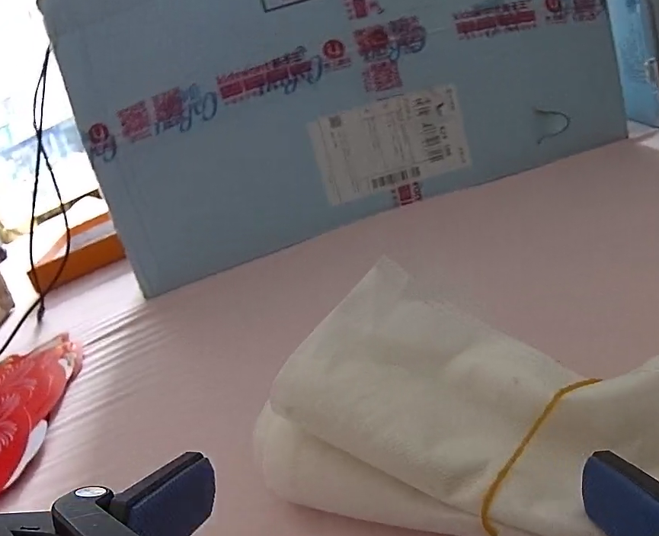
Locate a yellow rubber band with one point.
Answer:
[518,452]

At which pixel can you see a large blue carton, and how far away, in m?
(339, 98), 0.444 m

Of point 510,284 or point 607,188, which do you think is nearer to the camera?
point 510,284

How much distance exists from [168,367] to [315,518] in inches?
7.09

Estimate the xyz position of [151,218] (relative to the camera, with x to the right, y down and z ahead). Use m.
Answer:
(-0.145, -0.042, 0.449)

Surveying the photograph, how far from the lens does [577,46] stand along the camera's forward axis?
44.8 cm

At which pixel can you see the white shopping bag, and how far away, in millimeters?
(446,396), 155 millimeters

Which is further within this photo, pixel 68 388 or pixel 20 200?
pixel 20 200

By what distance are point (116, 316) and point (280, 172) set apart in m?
0.183

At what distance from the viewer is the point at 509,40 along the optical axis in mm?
442

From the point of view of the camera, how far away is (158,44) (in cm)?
40.8

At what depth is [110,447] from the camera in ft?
0.912

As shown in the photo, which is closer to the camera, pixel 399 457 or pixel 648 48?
pixel 399 457

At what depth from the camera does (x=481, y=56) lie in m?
0.445

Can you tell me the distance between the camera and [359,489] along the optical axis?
16.7 cm

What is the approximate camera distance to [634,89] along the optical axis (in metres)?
0.518

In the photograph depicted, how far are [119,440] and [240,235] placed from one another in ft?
0.727

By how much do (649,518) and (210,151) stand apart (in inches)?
16.18

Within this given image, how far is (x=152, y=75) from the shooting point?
41.5 centimetres

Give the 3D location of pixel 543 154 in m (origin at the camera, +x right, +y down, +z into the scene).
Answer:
(0.190, -0.105, 0.480)
